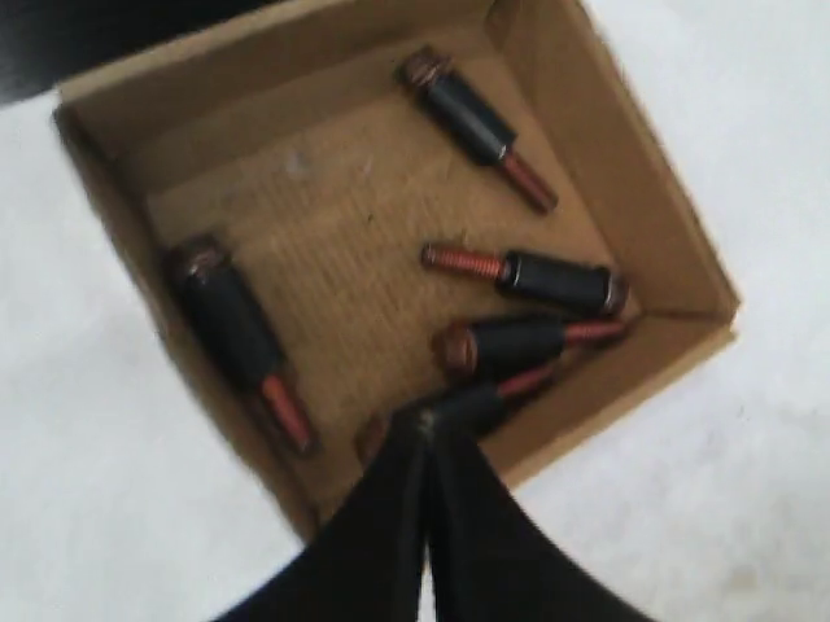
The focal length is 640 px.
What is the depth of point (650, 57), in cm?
25.8
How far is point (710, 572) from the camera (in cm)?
25.1
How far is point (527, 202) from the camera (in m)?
0.235
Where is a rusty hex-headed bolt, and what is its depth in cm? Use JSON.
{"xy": [448, 96], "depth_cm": 21.5}
